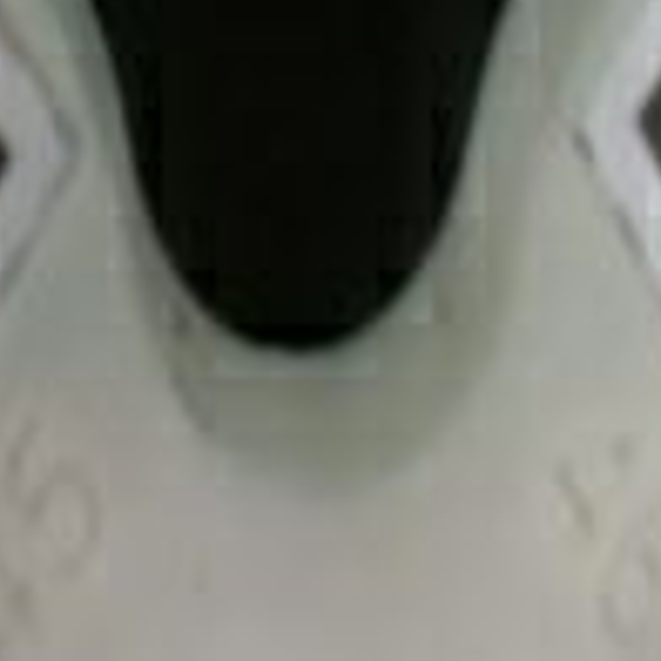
Of the spot at pixel (340, 408) and the spot at pixel (360, 111), is the latter farther from the camera?

yes

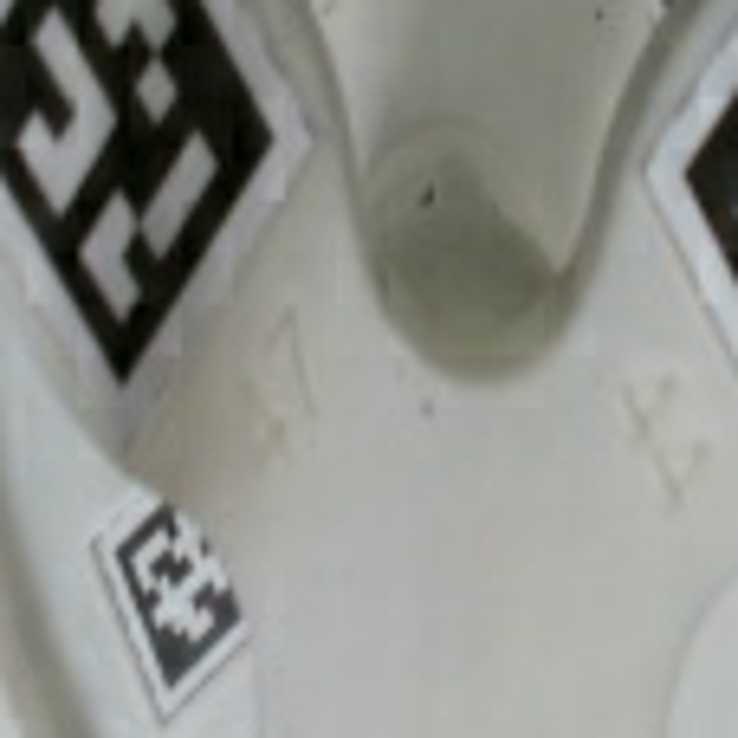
Of the spot at pixel (113, 637) and the spot at pixel (534, 501), is the latter farther from the camera?

no

